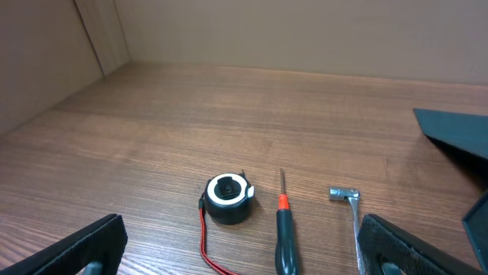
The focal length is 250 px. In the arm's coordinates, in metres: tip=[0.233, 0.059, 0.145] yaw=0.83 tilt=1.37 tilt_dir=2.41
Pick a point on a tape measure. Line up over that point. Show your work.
Tape measure: at (227, 199)
Where the gripper would land: below the image
Error right in the image ≈ -0.023 m
Error up in the image ≈ 0.114 m
Image right, in the arm's axes = (cos(yaw), sin(yaw)) = (cos(0.83), sin(0.83)) = (0.675, 0.738)
Image up, in the arm's axes = (-sin(yaw), cos(yaw)) = (-0.738, 0.675)
Move = error right × image right + error up × image up = -0.023 × (0.675, 0.738) + 0.114 × (-0.738, 0.675) = (-0.100, 0.060) m
Target = tip + move = (0.233, 0.059) + (-0.100, 0.060) = (0.133, 0.119) m
Distance to move = √((-0.100)² + 0.060²) = 0.117 m
Already lined up (within 0.02 m)? 0.117 ≥ 0.02, so no
